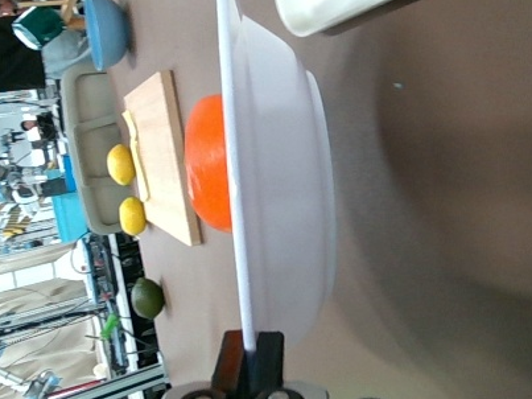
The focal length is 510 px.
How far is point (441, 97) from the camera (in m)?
0.24
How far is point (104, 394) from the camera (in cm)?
126.6
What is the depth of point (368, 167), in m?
0.30
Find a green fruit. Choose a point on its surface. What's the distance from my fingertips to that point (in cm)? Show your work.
Where the fingertips would meet: pixel (254, 357), depth ≈ 16.4 cm
Green fruit: pixel (148, 297), depth ≈ 105.3 cm
Forward = object depth - fingertip depth = 105.3 - 16.4 = 88.9 cm
Right of the fingertips ≈ -27.8 cm
Down from the fingertips ≈ 20.2 cm
Total distance = sqrt(forward^2 + right^2 + down^2) = sqrt(88.9^2 + (-27.8)^2 + 20.2^2) = 95.3 cm
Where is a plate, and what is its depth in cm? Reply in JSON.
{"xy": [275, 122], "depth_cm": 18.6}
